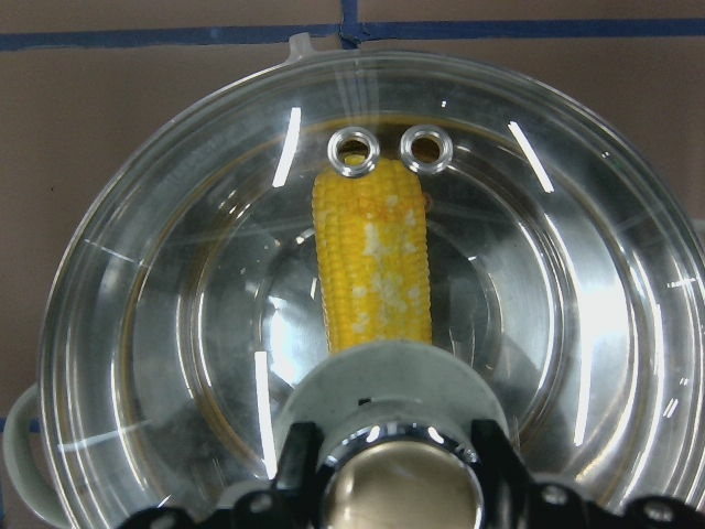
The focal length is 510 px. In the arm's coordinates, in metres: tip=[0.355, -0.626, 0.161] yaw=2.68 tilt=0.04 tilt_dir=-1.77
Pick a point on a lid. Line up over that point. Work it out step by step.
Lid: at (566, 263)
Going straight down, the gripper lands at: (392, 449)
Offset right in the picture: about 0.089 m
Offset up in the picture: about 0.051 m
Picture right, in the arm's axes = (cos(yaw), sin(yaw)) = (cos(2.68), sin(2.68)) = (-0.895, 0.445)
Picture up, in the arm's axes = (-sin(yaw), cos(yaw)) = (-0.445, -0.895)
Move = offset right * picture right + offset up * picture up = 0.089 * (-0.895, 0.445) + 0.051 * (-0.445, -0.895) = (-0.102, -0.006) m
New position = tip + move = (0.355, -0.626) + (-0.102, -0.006) = (0.253, -0.632) m
Length of the move = sqrt((-0.102)^2 + (-0.006)^2) = 0.102 m
Already lined up (within 0.02 m)? 0.102 >= 0.02, so no
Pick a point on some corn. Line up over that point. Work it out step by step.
Corn: at (368, 217)
Going straight down, the gripper lands at: (392, 449)
Offset right in the picture: about -0.005 m
Offset up in the picture: about 0.073 m
Picture right, in the arm's axes = (cos(yaw), sin(yaw)) = (cos(2.68), sin(2.68)) = (-0.895, 0.445)
Picture up, in the arm's axes = (-sin(yaw), cos(yaw)) = (-0.445, -0.895)
Move = offset right * picture right + offset up * picture up = -0.005 * (-0.895, 0.445) + 0.073 * (-0.445, -0.895) = (-0.028, -0.068) m
New position = tip + move = (0.355, -0.626) + (-0.028, -0.068) = (0.327, -0.694) m
Length of the move = sqrt((-0.028)^2 + (-0.068)^2) = 0.074 m
Already lined up (within 0.02 m)? 0.074 >= 0.02, so no
